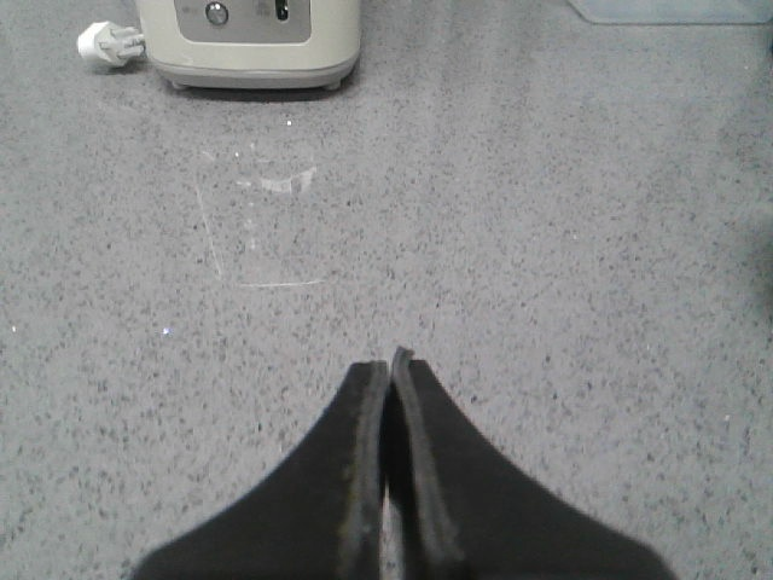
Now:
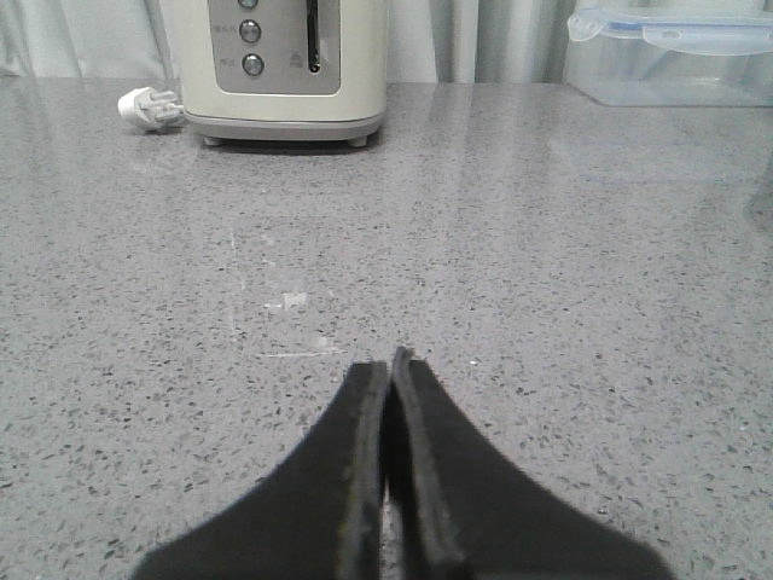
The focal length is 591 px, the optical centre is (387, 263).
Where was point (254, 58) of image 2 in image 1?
[217, 7]
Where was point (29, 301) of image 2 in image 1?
[18, 305]
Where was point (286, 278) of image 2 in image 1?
[263, 271]
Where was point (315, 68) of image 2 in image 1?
[284, 13]
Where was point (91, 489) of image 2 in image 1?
[100, 513]
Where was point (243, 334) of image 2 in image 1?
[224, 340]
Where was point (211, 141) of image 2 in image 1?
[179, 86]
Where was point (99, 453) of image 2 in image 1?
[104, 475]
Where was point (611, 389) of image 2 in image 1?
[554, 396]
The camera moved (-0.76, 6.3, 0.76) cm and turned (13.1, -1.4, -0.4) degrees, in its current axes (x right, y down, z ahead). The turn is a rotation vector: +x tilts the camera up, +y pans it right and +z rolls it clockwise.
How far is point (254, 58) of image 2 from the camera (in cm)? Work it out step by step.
Same point in image 1: (217, 7)
Lens distortion: small
Without the rotation = (217, 7) rotated by (-13.1, 1.4, 0.4) degrees = (245, 155)
Parallax in y = 155 - 58 = 97 px
Pixels from centre = 155 - 263 = -108 px
Depth = (focal length · move down - pixels from centre · move ahead) / parallax = (591 · 6.3 - (-108) · 0.76) / 97 = (3723.3 - (-82.08)) / 97 = 3805.38 / 97 = 39.2 cm
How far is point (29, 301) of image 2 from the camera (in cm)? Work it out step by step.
Same point in image 1: (18, 305)
Lens distortion: small
Without the rotation = (18, 305) rotated by (-13.1, 1.4, 0.4) degrees = (22, 441)
Parallax in y = 441 - 301 = 140 px
Pixels from centre = 441 - 263 = 178 px
Depth = (focal length · move down - pixels from centre · move ahead) / parallax = (591 · 6.3 - 178 · 0.76) / 140 = (3723.3 - 135.28) / 140 = 3588.02 / 140 = 25.6 cm
